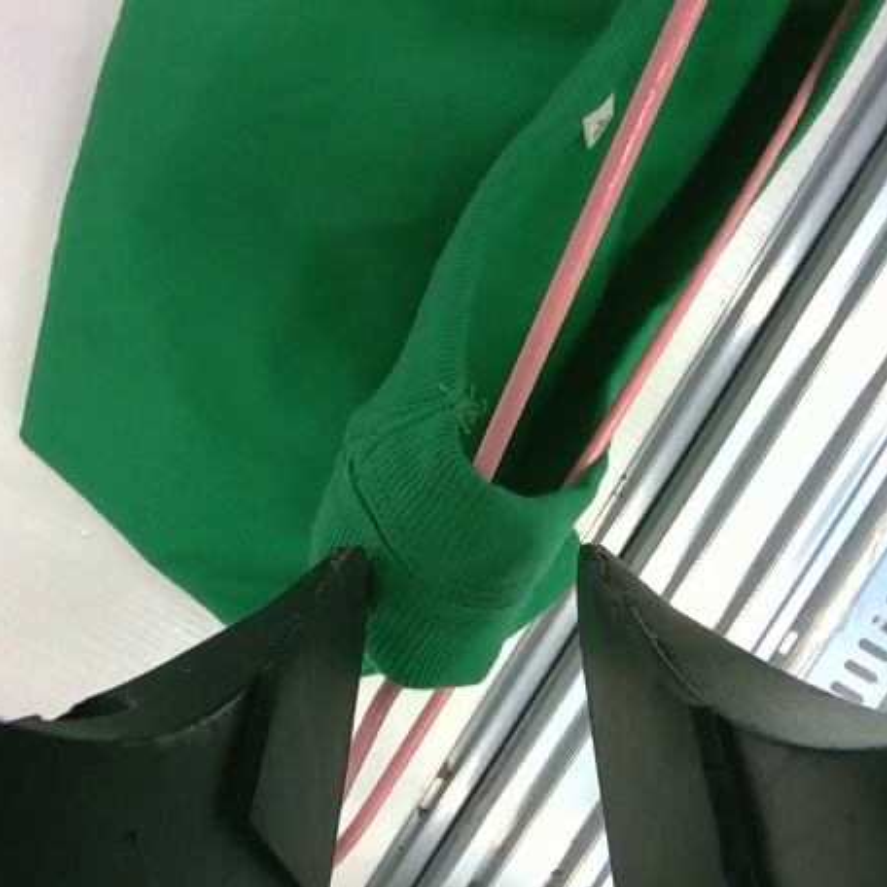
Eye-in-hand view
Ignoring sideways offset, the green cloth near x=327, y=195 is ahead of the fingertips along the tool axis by 0.145 m.
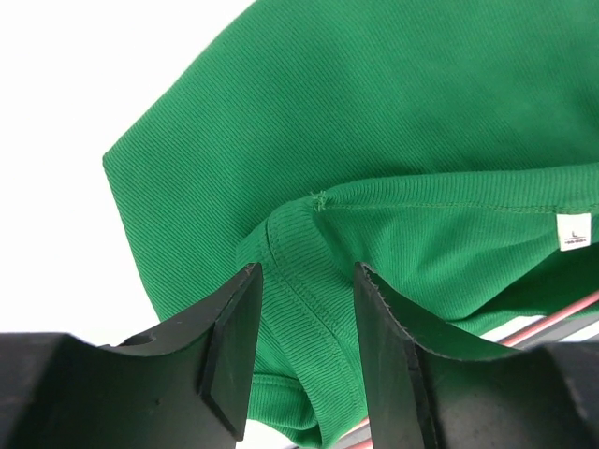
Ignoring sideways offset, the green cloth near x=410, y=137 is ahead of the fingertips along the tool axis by 0.052 m.
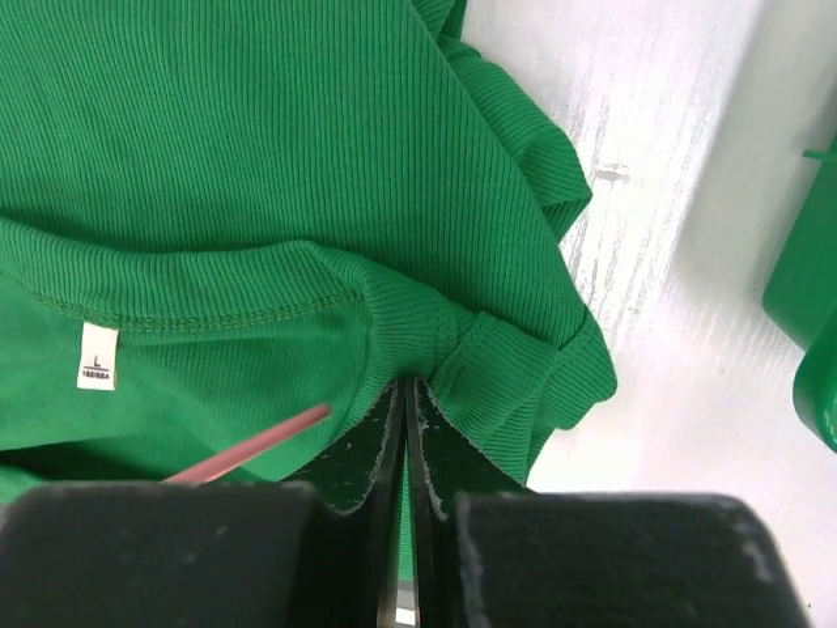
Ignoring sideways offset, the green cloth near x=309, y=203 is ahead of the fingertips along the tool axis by 0.029 m.
